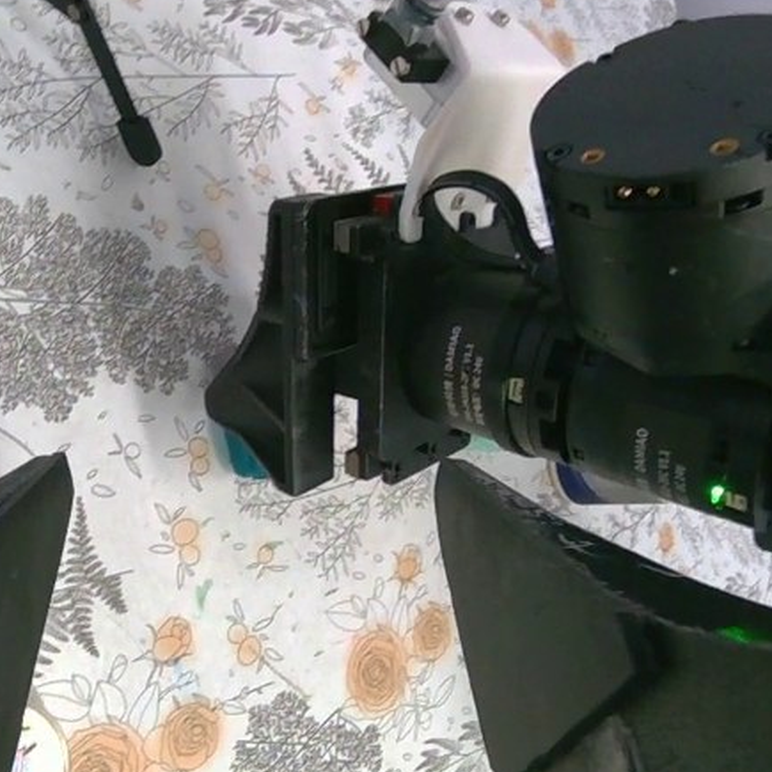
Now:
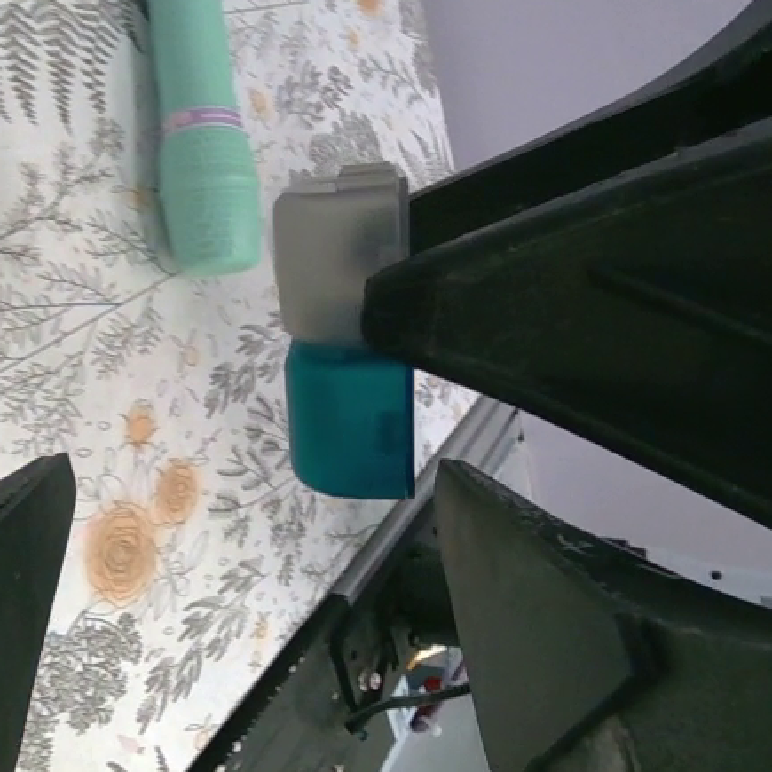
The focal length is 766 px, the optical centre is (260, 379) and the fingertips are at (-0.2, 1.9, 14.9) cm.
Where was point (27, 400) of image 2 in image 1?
[323, 523]
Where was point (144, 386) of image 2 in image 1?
[416, 533]
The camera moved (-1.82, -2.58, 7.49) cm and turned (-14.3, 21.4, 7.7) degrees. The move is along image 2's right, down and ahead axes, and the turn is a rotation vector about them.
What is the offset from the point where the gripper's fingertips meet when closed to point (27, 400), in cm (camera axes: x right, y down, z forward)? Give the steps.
Same point in image 1: (323, 523)
Lens distortion: small
Without the rotation = (323, 523) rotated by (14.3, -21.4, -7.7) degrees = (37, 340)
Parallax in y = 340 − 400 = -60 px
Pixels from centre = 340 − 379 = -39 px
Depth = (focal length × move down − pixels from centre × move ahead) / parallax = (766 × (-2.58) − (-39) × 7.49) / (-60) = (-1976.28 − (-292.11)) / (-60) = -1684.17 / (-60) = 28.1 cm
Right of the camera = (x − centre x) × depth / focal length = (27 − 260) × 28.1 / 766 = -8.5 cm
Down from the camera = (y − centre y) × depth / focal length = (400 − 379) × 28.1 / 766 = 0.8 cm
Offset = (right, down, depth) − fingertips = (-8.5, 0.8, 28.1) − (-0.2, 1.9, 14.9) = (-8.3, -1.1, 13.2) cm
If I closed now, would that point be between the fingertips? no
